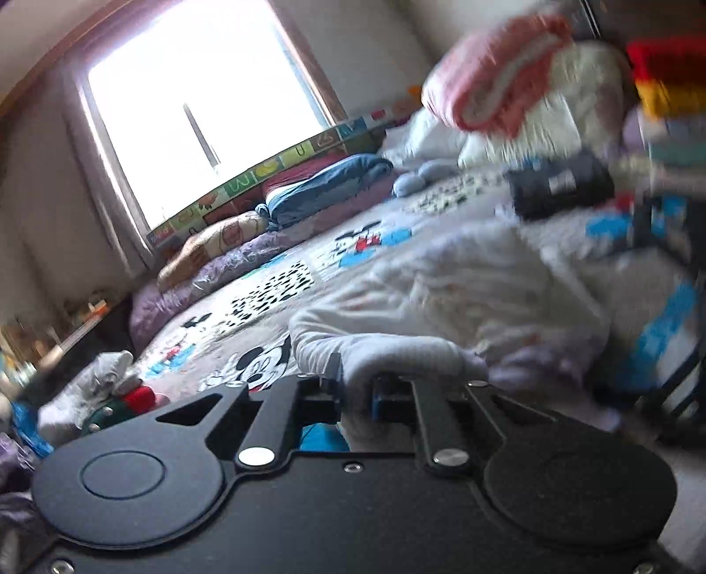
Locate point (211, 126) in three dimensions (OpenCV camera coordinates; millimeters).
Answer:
(-813, -893, 1583)

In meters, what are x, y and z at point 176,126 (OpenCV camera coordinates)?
(-1.019, -0.892, 1.517)

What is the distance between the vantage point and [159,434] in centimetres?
6.0

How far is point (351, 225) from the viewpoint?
1.107m

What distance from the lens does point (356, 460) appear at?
60mm

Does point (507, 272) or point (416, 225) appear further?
point (416, 225)

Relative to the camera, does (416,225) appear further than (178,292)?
No

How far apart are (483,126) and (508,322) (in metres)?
0.869

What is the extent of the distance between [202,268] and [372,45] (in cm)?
155.8

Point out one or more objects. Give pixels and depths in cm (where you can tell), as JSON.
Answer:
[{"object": "bright window", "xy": [208, 102]}, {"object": "cartoon-printed bedspread", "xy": [283, 283]}, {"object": "pink folded cloth", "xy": [494, 75], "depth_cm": 77.7}]

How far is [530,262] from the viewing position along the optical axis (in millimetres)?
240

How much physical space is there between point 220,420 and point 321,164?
1.658 m

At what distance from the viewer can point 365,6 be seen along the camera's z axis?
4.837 feet

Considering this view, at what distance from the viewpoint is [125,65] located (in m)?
1.294

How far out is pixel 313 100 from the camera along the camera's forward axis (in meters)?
1.677

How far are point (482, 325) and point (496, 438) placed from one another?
0.177 m

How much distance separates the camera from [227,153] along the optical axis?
5.411 feet

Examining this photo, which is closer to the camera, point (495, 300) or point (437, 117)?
point (495, 300)
